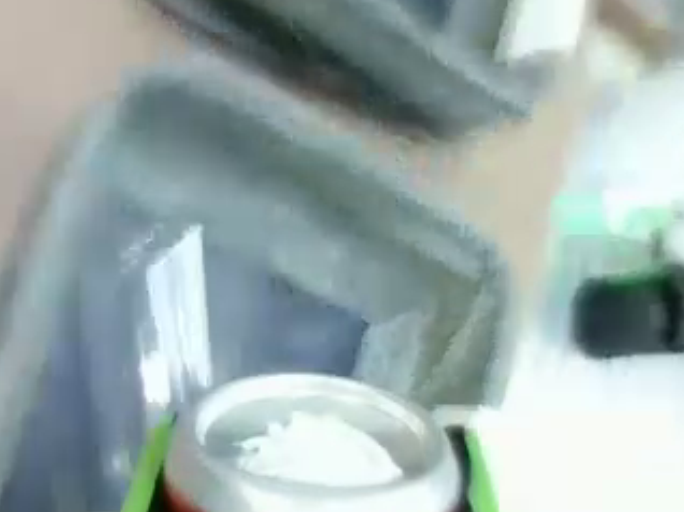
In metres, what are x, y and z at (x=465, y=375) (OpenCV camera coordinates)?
(0.063, 0.059, 0.387)

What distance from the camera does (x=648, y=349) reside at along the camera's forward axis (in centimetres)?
67.7

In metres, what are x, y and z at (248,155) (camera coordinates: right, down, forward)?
(-0.041, -0.044, 0.341)

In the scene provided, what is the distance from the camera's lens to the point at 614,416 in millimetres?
734

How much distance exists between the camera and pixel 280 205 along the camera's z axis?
1.249 ft

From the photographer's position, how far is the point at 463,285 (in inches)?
15.70

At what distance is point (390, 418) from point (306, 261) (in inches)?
10.75

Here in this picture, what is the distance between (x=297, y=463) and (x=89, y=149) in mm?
181

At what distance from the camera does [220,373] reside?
38.8 centimetres

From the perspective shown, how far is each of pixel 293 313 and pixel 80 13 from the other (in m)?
0.20

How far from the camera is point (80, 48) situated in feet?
1.26

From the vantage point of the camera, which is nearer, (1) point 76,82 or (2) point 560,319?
(1) point 76,82

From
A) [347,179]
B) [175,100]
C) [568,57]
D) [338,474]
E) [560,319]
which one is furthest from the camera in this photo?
[560,319]

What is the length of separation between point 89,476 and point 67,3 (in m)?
0.25

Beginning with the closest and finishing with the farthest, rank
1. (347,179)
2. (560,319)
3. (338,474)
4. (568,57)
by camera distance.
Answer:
(338,474)
(347,179)
(568,57)
(560,319)

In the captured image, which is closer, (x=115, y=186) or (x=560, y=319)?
(x=115, y=186)

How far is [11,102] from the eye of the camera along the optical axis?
364 mm

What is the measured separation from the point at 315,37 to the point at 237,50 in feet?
0.17

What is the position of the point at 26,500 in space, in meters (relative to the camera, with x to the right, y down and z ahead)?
(-0.147, 0.115, 0.333)

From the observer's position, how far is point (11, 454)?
332 millimetres

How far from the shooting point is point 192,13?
1.351 ft

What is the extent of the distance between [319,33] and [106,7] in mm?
118

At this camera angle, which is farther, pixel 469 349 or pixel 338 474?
pixel 469 349
